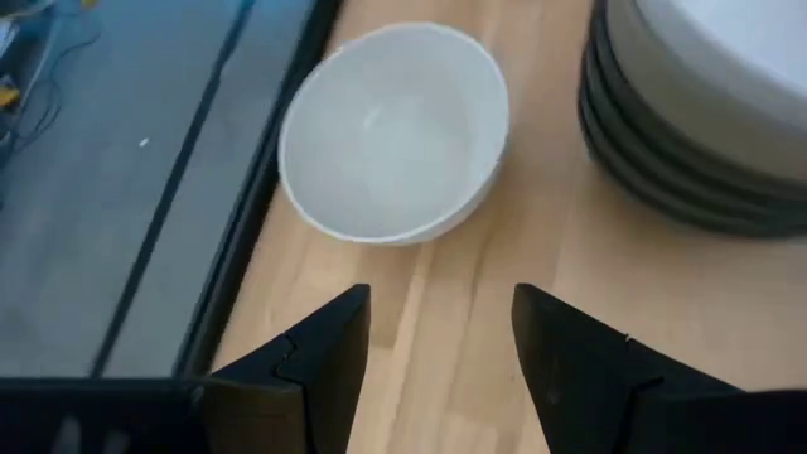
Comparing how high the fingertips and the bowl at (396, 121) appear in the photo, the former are lower.
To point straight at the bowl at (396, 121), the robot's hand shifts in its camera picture up.
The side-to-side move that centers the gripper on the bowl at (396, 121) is 2.0 cm to the left.
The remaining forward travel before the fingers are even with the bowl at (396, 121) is 23.6 cm.
